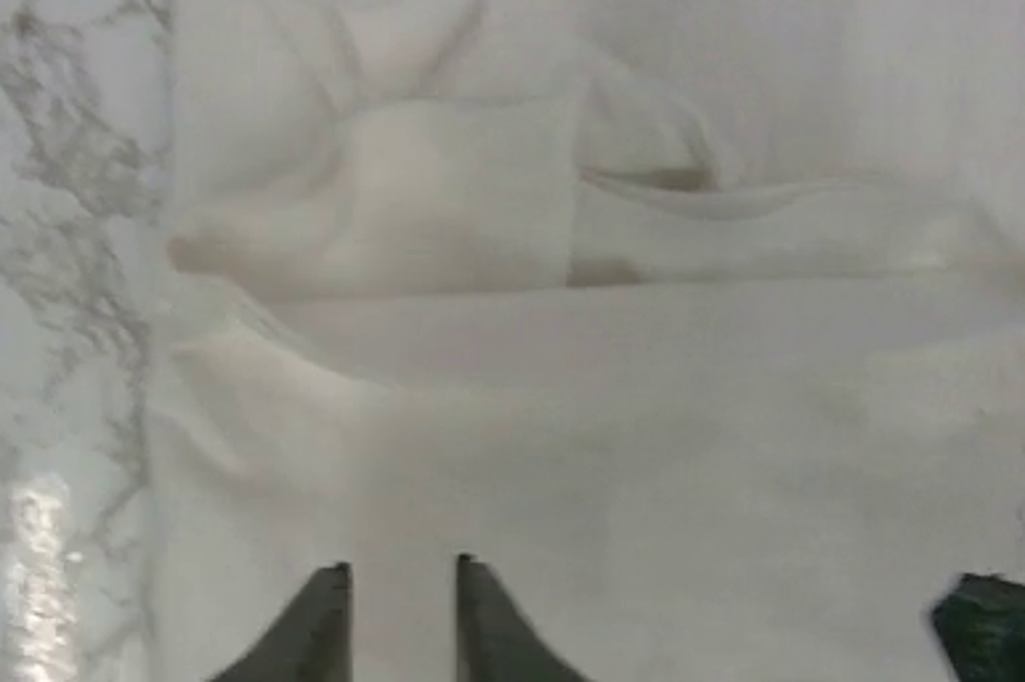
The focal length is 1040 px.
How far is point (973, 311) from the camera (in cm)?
28.3
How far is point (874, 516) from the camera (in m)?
0.282
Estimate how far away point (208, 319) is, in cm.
25.8
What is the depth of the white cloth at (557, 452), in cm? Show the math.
Physical span ≈ 23.5 cm
Opposite edges: (152, 445), (1020, 461)
Span in pixels = sqrt((1020 - 152)^2 + (461 - 445)^2) = 868 px
Depth = focal length * physical span / span in pixels = 1040 * 23.5 / 868 = 28.2 cm
